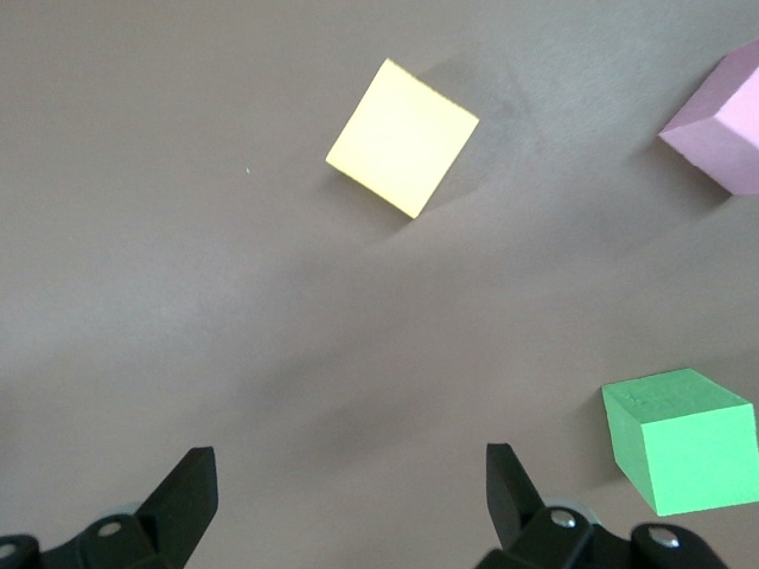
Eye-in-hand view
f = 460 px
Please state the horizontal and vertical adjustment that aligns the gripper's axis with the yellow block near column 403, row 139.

1 inch right and 5 inches up

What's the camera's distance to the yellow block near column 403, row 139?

10 inches

